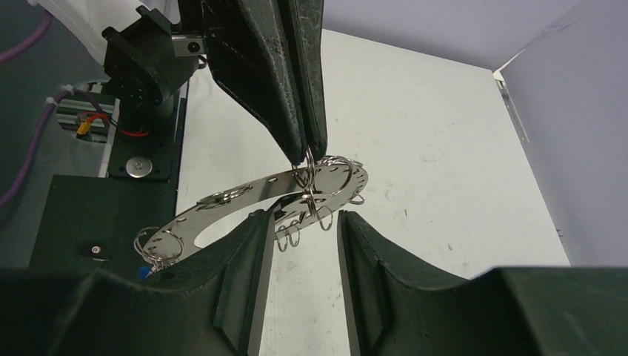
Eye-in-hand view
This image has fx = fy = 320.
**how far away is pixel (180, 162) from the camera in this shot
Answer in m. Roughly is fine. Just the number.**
0.43

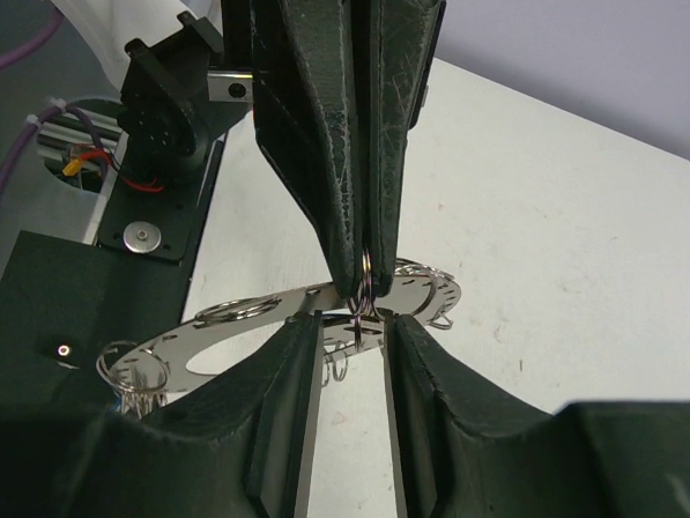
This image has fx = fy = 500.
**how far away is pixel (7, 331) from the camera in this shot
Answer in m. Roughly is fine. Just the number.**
0.37

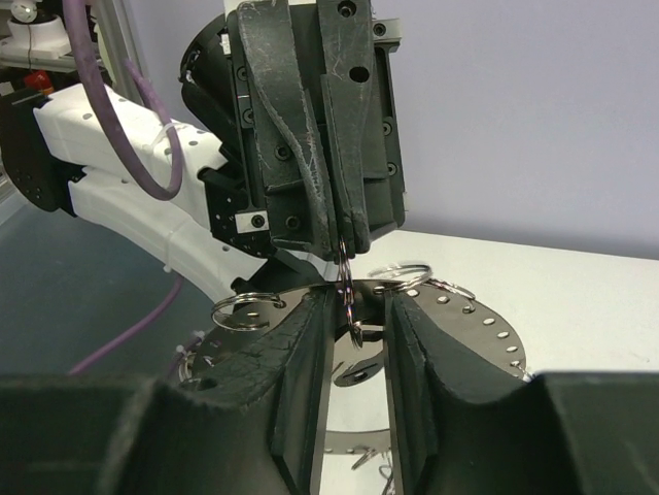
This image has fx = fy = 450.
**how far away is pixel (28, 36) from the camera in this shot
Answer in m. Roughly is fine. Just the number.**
1.14

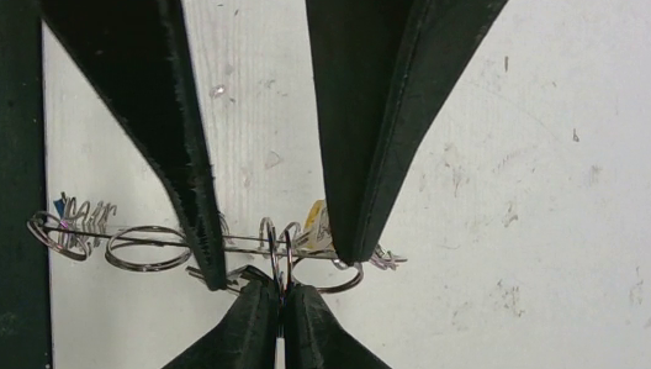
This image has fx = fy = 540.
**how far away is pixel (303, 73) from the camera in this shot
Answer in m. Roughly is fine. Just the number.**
0.39

